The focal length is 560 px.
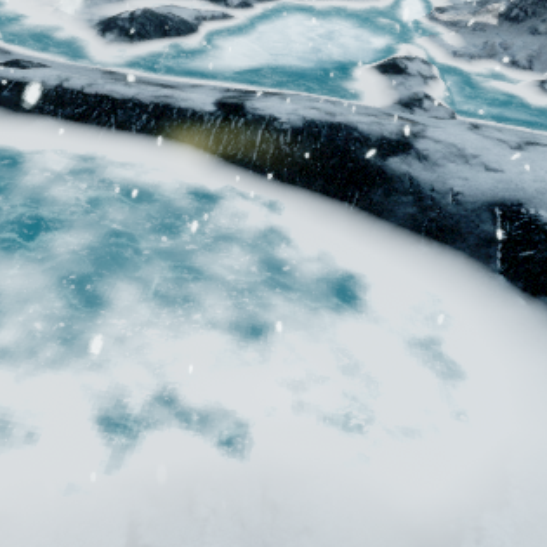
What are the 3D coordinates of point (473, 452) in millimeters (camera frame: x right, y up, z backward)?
(1484, -1335, -4353)

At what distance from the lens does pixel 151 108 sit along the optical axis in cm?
728

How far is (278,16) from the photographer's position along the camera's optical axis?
1302 centimetres

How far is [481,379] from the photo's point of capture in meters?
4.94

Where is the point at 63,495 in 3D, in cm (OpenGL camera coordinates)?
(-136, -143, -355)

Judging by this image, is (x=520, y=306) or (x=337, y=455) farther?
(x=520, y=306)

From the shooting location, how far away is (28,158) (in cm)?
653

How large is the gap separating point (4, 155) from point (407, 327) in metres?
5.07

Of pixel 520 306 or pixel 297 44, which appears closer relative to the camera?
pixel 520 306

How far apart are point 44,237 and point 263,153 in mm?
2797

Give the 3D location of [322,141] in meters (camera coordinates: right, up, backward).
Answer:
(0.60, 1.68, -7.03)

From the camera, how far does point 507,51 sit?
12.1m

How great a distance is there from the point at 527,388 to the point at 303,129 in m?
3.97

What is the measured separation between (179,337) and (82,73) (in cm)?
510

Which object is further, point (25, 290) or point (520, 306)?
point (520, 306)

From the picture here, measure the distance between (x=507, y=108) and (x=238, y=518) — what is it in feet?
30.8

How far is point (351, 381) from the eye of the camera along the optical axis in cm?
475

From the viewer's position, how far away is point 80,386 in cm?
428

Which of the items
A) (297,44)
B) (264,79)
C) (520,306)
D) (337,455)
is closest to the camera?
(337,455)

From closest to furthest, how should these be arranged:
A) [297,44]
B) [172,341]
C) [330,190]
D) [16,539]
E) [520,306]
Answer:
[16,539]
[172,341]
[520,306]
[330,190]
[297,44]

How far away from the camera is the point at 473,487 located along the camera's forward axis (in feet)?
13.5

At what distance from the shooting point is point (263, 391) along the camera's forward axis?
14.8 ft

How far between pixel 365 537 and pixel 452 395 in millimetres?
1590
